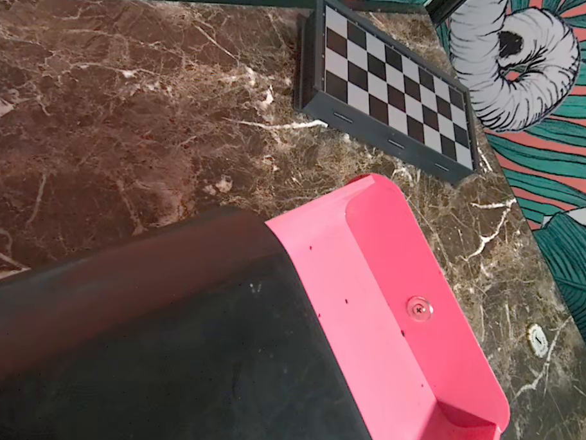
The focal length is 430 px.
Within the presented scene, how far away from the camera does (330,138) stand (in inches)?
18.15

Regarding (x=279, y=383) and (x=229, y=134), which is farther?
(x=229, y=134)

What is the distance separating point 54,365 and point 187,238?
1.92 inches

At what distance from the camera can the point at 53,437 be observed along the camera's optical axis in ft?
0.325

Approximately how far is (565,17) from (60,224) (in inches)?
27.06

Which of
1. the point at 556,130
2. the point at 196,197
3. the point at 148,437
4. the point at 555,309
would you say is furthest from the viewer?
the point at 556,130

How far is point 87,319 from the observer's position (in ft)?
0.367

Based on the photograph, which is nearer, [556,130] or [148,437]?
[148,437]

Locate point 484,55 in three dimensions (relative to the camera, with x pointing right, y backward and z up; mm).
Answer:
(318, -711, 254)

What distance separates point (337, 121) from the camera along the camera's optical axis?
45.6 centimetres

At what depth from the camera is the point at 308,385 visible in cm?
13.8

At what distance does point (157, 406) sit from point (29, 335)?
0.112ft

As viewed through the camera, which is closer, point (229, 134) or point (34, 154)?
point (34, 154)

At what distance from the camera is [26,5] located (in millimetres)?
334

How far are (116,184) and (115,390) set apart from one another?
0.786ft

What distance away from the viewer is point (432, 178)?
535 millimetres

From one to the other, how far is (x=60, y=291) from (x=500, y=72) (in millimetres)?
749

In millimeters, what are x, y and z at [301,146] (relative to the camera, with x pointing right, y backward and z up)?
(9, -434, 67)

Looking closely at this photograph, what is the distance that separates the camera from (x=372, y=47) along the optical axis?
0.494 metres

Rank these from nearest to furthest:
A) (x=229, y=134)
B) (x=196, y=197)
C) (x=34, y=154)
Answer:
(x=34, y=154), (x=196, y=197), (x=229, y=134)

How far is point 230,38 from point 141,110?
129 mm

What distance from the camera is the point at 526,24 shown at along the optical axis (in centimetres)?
65.2

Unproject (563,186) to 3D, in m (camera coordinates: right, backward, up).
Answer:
(0.427, -0.664, 0.048)
